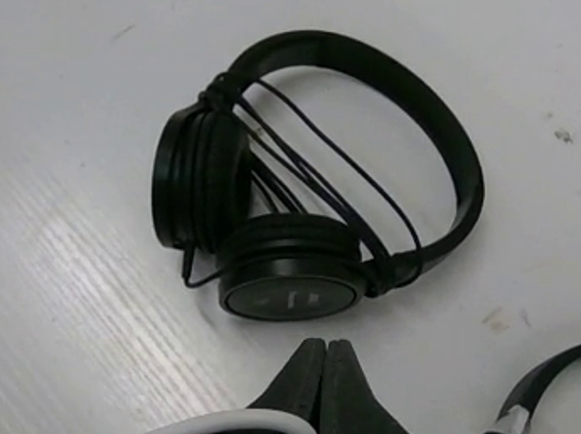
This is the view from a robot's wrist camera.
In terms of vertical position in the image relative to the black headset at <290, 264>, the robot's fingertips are further down.
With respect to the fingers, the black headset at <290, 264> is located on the left.
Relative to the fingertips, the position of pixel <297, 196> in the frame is higher.
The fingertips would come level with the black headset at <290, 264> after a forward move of 4.0in.
